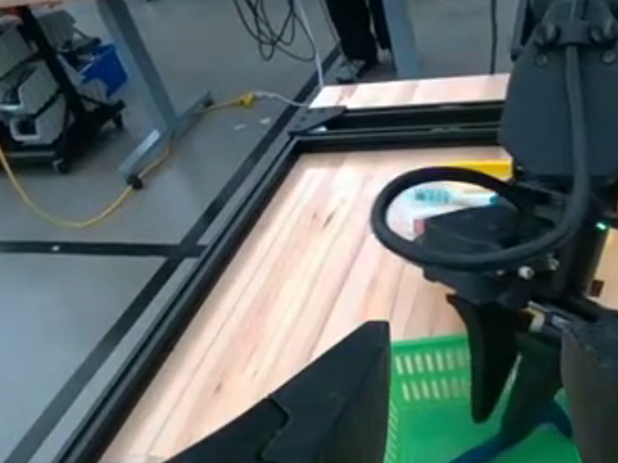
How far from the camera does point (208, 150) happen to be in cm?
283.7

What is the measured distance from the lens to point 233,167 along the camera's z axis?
2648mm

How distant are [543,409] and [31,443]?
66.27 inches

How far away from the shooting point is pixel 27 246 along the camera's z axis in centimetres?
256.8

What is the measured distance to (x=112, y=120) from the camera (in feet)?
10.783

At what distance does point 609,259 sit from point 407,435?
9.09 inches

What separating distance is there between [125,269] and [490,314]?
80.20 inches

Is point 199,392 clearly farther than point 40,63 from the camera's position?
No

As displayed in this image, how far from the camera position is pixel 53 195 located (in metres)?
2.858

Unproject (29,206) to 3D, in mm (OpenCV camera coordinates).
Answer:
(-1150, -100, 2831)

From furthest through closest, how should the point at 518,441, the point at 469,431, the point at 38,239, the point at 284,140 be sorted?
the point at 38,239
the point at 284,140
the point at 469,431
the point at 518,441

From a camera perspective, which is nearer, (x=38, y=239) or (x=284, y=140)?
(x=284, y=140)

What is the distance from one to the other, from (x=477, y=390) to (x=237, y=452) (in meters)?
0.319

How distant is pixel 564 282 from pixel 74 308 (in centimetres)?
206.2

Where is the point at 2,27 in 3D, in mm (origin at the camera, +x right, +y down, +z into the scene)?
(-1203, -819, 2739)

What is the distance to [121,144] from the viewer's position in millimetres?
3097

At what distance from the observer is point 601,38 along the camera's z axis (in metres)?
0.234

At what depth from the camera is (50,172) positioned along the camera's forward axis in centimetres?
306.0

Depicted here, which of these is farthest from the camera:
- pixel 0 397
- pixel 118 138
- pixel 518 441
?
pixel 118 138

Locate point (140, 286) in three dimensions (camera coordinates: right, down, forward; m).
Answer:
(-0.537, 0.183, 2.147)

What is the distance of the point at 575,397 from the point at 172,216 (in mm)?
2431

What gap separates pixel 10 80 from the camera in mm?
2805
